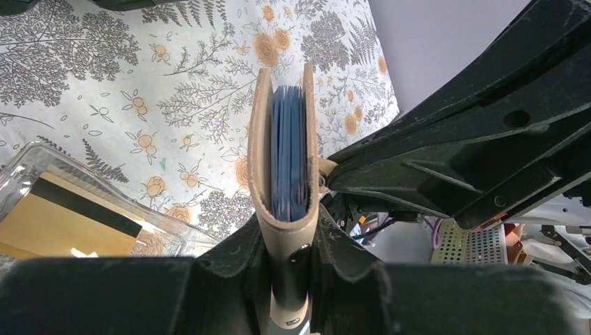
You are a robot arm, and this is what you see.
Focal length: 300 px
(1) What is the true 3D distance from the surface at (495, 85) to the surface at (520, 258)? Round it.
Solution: roughly 0.74 m
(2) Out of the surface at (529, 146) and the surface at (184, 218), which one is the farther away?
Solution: the surface at (184, 218)
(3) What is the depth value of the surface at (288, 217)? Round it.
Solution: roughly 0.08 m
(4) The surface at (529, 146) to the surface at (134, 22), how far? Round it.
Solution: roughly 0.33 m
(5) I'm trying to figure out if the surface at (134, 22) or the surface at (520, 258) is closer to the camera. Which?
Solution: the surface at (134, 22)
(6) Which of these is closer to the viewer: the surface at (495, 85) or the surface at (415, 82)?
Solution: the surface at (495, 85)
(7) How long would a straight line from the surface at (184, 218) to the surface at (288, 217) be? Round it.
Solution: roughly 0.25 m
